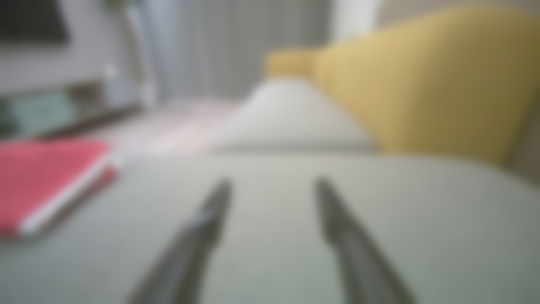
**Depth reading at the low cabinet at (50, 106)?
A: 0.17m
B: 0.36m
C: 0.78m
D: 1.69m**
D: 1.69m

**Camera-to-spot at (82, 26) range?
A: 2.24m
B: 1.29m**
A: 2.24m

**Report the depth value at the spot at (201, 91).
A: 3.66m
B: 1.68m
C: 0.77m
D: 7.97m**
A: 3.66m

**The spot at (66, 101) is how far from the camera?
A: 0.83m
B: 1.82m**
B: 1.82m

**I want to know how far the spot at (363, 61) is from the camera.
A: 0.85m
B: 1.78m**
A: 0.85m

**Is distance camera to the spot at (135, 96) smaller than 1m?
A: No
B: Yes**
A: No

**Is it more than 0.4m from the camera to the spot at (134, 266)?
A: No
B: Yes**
A: No

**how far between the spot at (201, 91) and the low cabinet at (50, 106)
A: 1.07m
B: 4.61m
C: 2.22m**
C: 2.22m

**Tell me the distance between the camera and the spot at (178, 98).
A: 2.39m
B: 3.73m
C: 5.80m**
B: 3.73m

